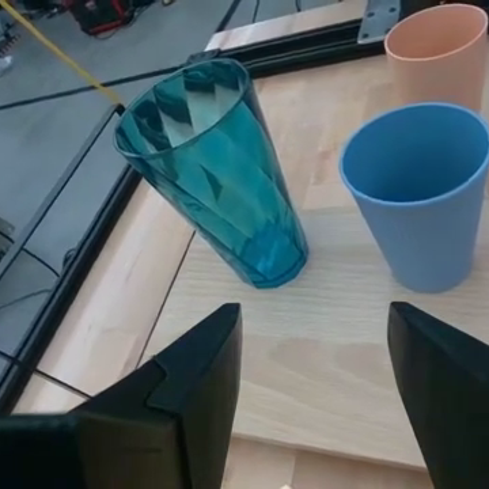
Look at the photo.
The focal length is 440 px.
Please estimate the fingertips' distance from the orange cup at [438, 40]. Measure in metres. 0.358
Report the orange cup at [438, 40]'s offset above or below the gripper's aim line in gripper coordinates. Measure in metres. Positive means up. 0.097
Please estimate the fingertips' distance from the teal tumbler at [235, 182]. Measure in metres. 0.168
